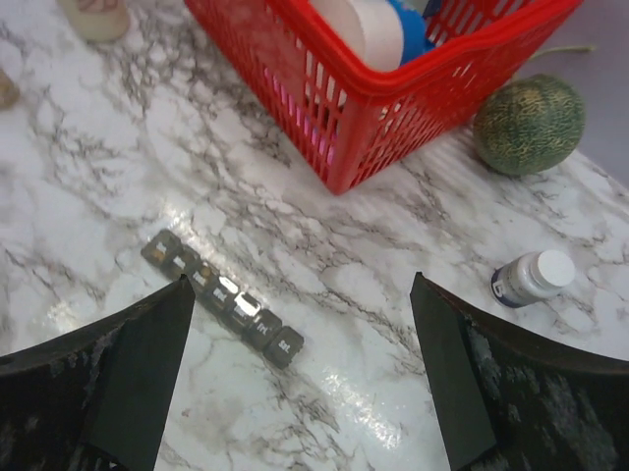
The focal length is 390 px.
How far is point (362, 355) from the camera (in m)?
0.42
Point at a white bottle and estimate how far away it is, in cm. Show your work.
Position in the image: (536, 277)
Edges: (491, 290), (573, 264)
Size in the image = √((573 − 491)² + (290 − 264)²) = 86 px
Real size ≈ 9.1 cm
Distance = focal length × real size / size in the image = 390 × 9.1 / 86 = 41.3 cm
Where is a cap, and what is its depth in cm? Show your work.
Position in the image: (553, 267)
Edges: (531, 269), (574, 269)
Size in the image = 574 − 531 = 43 px
Real size ≈ 4.1 cm
Distance = focal length × real size / size in the image = 390 × 4.1 / 43 = 37.2 cm
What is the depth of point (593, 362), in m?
0.07
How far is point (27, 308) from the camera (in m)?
0.40
